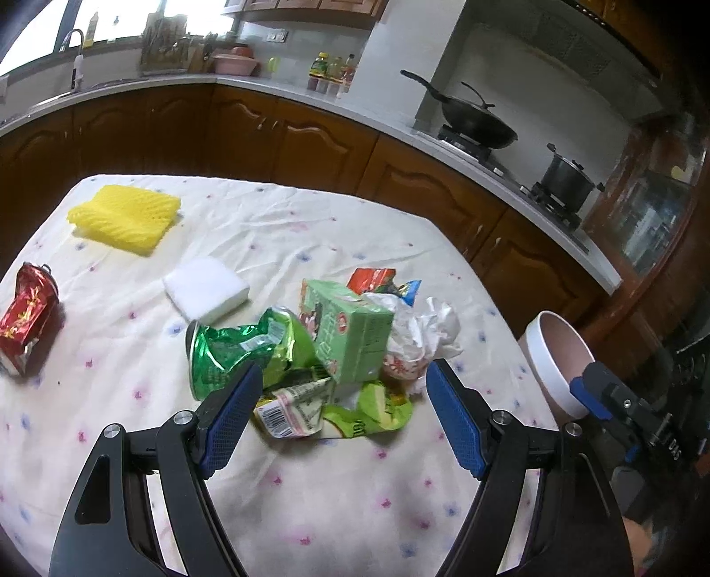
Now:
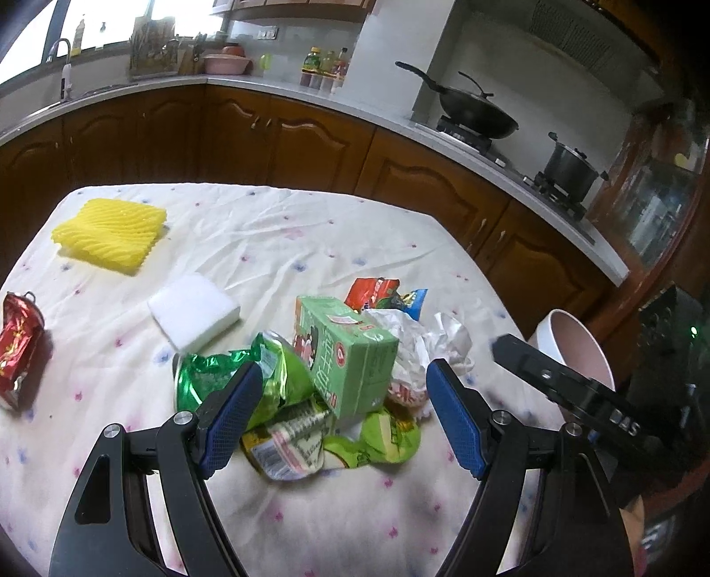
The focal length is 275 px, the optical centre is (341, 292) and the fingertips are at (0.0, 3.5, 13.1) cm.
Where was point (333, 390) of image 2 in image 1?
[335, 357]
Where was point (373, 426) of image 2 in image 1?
[369, 396]
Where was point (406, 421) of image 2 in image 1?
[399, 396]
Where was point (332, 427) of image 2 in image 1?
[331, 395]
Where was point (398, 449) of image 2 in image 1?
[391, 419]
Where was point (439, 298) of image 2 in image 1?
[433, 293]
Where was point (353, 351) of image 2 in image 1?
[354, 318]
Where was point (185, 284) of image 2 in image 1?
[198, 265]
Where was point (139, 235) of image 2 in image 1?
[153, 219]
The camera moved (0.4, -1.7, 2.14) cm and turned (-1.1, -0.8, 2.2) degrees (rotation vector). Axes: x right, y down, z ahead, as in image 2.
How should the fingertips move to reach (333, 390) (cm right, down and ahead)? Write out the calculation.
Match in image 1: (335, 357)
Lens distortion: too large to triangulate
Depth ≈ 14.4 cm
Right of the camera ≈ -0.4 cm
Down from the camera ≈ 5.4 cm
From the fingertips = (right, down, depth) - fingertips = (-0.4, 5.4, 14.4) - (0.0, 3.5, 13.1) = (-0.4, 1.9, 1.3) cm
Between the fingers? no
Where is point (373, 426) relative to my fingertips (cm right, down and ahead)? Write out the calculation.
Match in image 1: (369, 396)
Lens distortion: too large to triangulate
Depth ≈ 15.4 cm
Right of the camera ≈ 2.0 cm
Down from the camera ≈ 8.2 cm
From the fingertips = (right, down, depth) - fingertips = (2.0, 8.2, 15.4) - (0.0, 3.5, 13.1) = (2.0, 4.7, 2.3) cm
Between the fingers? no
